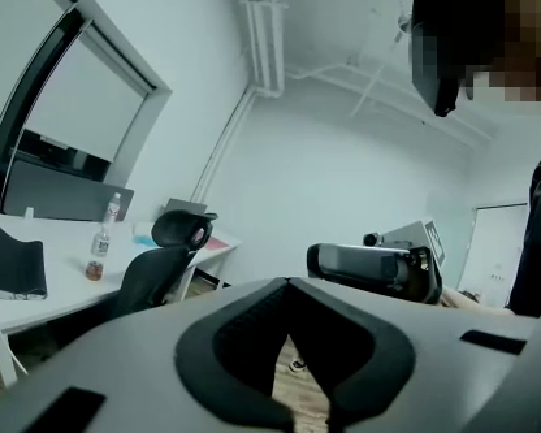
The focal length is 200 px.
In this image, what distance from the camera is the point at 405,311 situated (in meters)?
0.067

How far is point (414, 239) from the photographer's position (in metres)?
0.205

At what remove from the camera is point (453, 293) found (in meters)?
0.206

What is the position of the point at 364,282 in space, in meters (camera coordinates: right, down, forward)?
(0.087, 0.065, 0.172)

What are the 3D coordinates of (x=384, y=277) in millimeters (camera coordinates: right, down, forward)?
(109, 63, 173)

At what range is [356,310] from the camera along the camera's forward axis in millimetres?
74

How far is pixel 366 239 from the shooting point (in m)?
0.269

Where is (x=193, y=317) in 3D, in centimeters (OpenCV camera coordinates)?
(-3.0, 4.0, 7.3)

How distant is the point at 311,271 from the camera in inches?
6.69

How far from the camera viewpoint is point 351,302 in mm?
82

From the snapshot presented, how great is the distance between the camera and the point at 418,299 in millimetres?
176

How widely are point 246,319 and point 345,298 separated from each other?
45mm

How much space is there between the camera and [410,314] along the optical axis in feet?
0.210

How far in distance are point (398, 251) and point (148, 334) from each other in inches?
8.44
